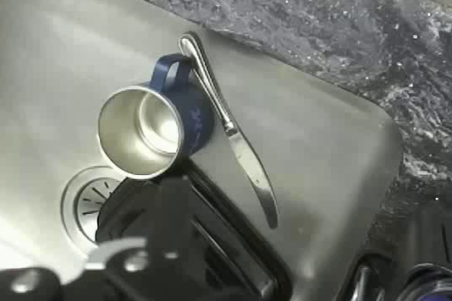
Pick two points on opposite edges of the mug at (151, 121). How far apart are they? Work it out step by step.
Actual size ~ 11.7 cm
Edges: (102, 154), (200, 90)
Size in the image = sqrt((200 - 102)**2 + (154 - 90)**2) = 117 px
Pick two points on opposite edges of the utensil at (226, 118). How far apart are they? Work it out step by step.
Actual size ~ 22.2 cm
Edges: (184, 33), (278, 221)
Size in the image = sqrt((278 - 184)**2 + (221 - 33)**2) = 210 px
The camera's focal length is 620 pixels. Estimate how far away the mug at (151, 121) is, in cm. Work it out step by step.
Depth = focal length * actual size / size in the image = 620 * 11.7 / 117 = 62.0 cm
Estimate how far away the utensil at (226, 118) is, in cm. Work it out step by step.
Depth = focal length * actual size / size in the image = 620 * 22.2 / 210 = 65.5 cm
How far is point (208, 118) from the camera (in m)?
0.655
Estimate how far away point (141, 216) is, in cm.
66.3
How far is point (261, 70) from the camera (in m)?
0.643
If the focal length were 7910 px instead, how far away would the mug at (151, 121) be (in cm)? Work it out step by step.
Depth = focal length * actual size / size in the image = 7910 * 11.7 / 117 = 791.0 cm
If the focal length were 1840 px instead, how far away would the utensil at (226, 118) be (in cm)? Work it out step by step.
Depth = focal length * actual size / size in the image = 1840 * 22.2 / 210 = 194.5 cm
